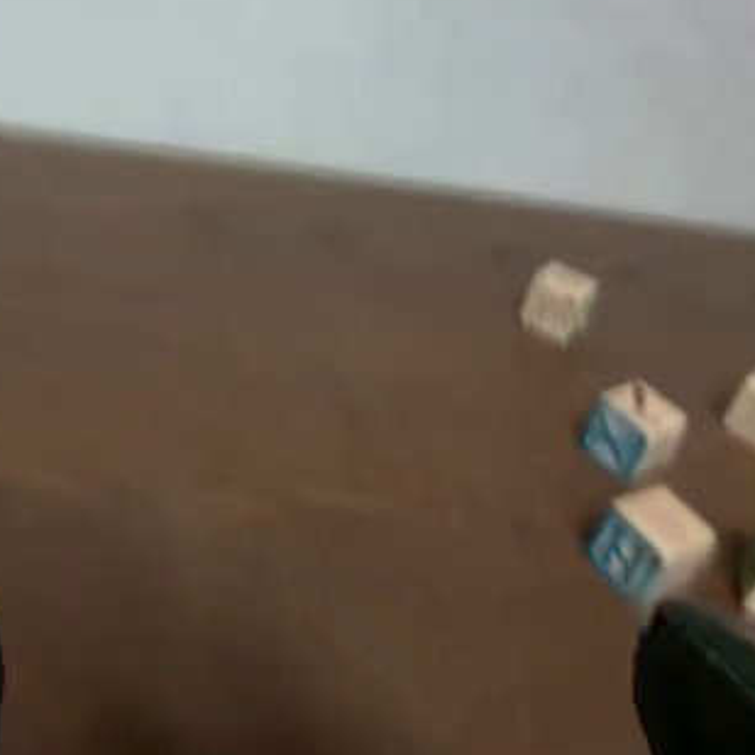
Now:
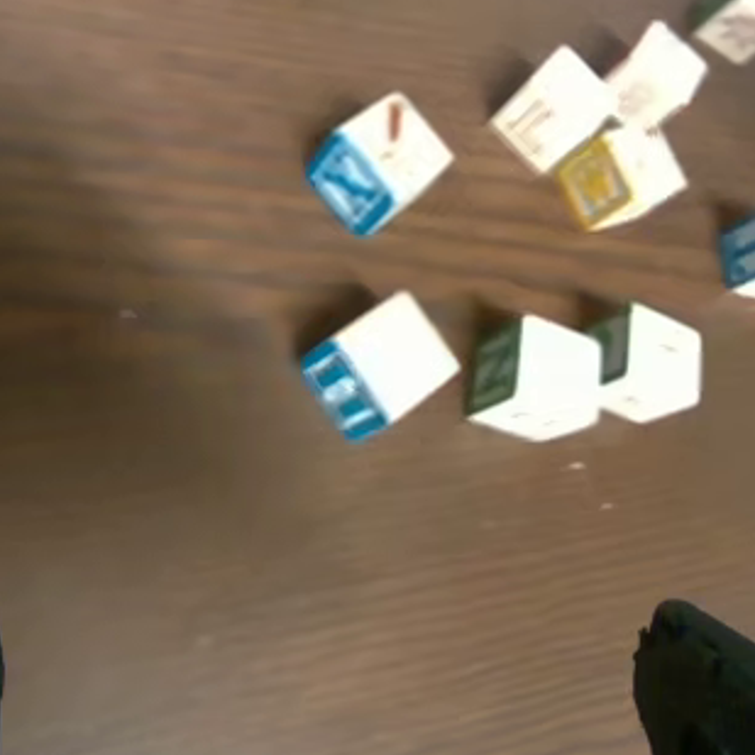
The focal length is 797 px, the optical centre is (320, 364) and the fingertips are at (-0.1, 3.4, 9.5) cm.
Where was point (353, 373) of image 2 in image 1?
[626, 528]
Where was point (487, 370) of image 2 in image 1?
[750, 563]
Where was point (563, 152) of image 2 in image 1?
out of view
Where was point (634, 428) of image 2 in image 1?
out of view
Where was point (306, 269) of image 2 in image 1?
[584, 495]
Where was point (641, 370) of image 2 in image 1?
out of view
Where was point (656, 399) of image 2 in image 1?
out of view
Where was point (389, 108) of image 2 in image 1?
[633, 386]
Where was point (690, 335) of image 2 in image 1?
out of view
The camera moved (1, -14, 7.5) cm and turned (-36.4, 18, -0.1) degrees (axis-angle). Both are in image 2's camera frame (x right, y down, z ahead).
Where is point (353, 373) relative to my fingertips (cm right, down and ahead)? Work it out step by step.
Same point in image 1: (626, 528)
Lens distortion: small
With the camera's turn undone = (626, 528) rotated by (36.4, -18, 0.1) degrees = (367, -1)
Disparity in y = -1 - 373 = -374 px
Pixels from centre = -1 - 364 = -365 px
Depth = (focal length × move down - pixels from centre × move ahead) / disparity = (797 × (-14) - (-365) × 7.5) / (-374) = (-11158 - (-2737.5)) / (-374) = -8420.5 / (-374) = 22.5 cm
Right of the camera = (x - centre x) × depth / focal length = (353 - 320) × 22.5 / 797 = 0.9 cm
Down from the camera = (y - centre y) × depth / focal length = (373 - 364) × 22.5 / 797 = 0.3 cm
Offset = (right, down, depth) - fingertips = (0.9, 0.3, 22.5) - (-0.1, 3.4, 9.5) = (1.0, -3.1, 13.0) cm
If I closed now, would that point be between the fingertips? no
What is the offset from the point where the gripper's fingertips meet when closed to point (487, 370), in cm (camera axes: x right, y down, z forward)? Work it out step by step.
Same point in image 1: (750, 563)
Lens distortion: small
With the camera's turn undone = (750, 563) rotated by (36.4, -18, 0.1) degrees = (472, 39)
Disparity in y = 39 - 370 = -331 px
Pixels from centre = 39 - 364 = -325 px
Depth = (focal length × move down - pixels from centre × move ahead) / disparity = (797 × (-14) - (-325) × 7.5) / (-331) = (-11158 - (-2437.5)) / (-331) = -8720.5 / (-331) = 26.3 cm
Right of the camera = (x - centre x) × depth / focal length = (487 - 320) × 26.3 / 797 = 5.5 cm
Down from the camera = (y - centre y) × depth / focal length = (370 - 364) × 26.3 / 797 = 0.2 cm
Offset = (right, down, depth) - fingertips = (5.5, 0.2, 26.3) - (-0.1, 3.4, 9.5) = (5.6, -3.2, 16.8) cm
If I closed now, would that point be between the fingertips? no
